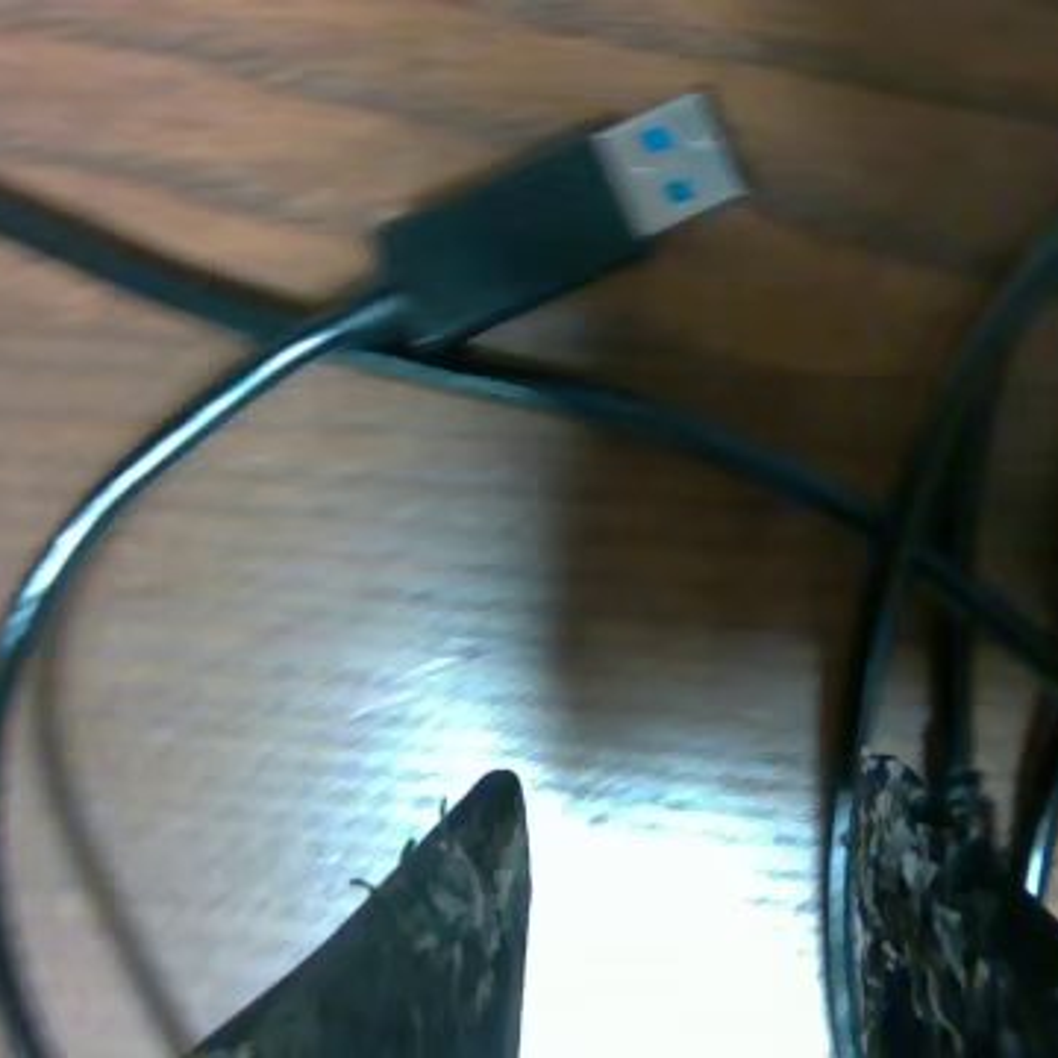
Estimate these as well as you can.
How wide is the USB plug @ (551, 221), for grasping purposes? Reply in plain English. Just about 0.015 m.
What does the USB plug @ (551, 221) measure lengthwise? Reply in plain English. I'd put the USB plug @ (551, 221) at 0.041 m.
